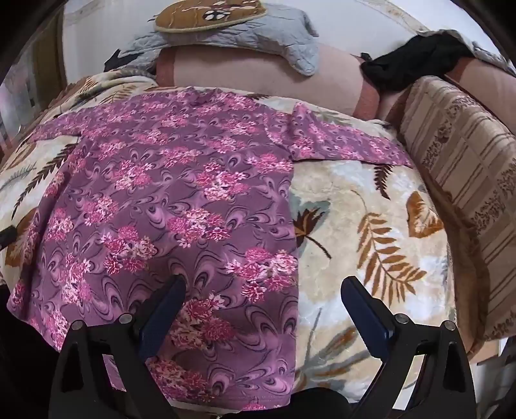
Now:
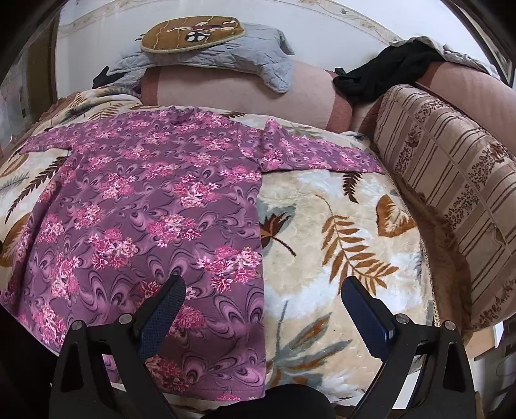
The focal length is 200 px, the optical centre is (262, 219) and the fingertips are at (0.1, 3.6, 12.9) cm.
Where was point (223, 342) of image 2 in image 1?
[253, 354]
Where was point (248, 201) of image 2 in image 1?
[280, 194]
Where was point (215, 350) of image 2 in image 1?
[245, 362]
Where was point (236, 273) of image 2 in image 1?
[270, 280]
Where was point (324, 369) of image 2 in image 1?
[349, 375]
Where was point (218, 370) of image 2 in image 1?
[245, 381]
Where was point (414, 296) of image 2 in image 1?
[439, 304]
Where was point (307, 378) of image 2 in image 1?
[330, 383]
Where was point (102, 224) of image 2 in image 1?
[115, 220]
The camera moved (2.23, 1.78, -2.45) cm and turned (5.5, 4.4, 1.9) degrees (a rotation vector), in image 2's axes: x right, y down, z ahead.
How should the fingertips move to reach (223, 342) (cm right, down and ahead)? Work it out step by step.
Match in image 1: (253, 354)
Lens distortion: too large to triangulate
Depth ≈ 15.8 cm
Right of the camera ≈ -3.7 cm
Down from the camera ≈ 11.4 cm
Offset = (right, down, depth) - fingertips = (-3.7, 11.4, 15.8) - (0.1, 3.6, 12.9) = (-3.8, 7.8, 2.9) cm
Between the fingers? no
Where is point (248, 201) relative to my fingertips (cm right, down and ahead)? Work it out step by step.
Match in image 1: (280, 194)
Lens distortion: small
Without the rotation = (280, 194) rotated by (-5.5, -4.4, -1.9) degrees = (264, 213)
Shift in x = 264 - 248 = 16 px
Pixels from centre = 264 - 262 = 2 px
Depth = (focal length * move right - pixels from centre * move ahead) / shift = (200 * 2.23 - 2 * (-2.45)) / 16 = (446 - (-4.9)) / 16 = 450.9 / 16 = 28.2 cm
Right of the camera = (x - centre x) * depth / focal length = (248 - 262) * 28.2 / 200 = -2.0 cm
Down from the camera = (y - centre y) * depth / focal length = (201 - 219) * 28.2 / 200 = -2.5 cm
Offset = (right, down, depth) - fingertips = (-2.0, -2.5, 28.2) - (0.1, 3.6, 12.9) = (-2.1, -6.1, 15.3) cm
Between the fingers? no
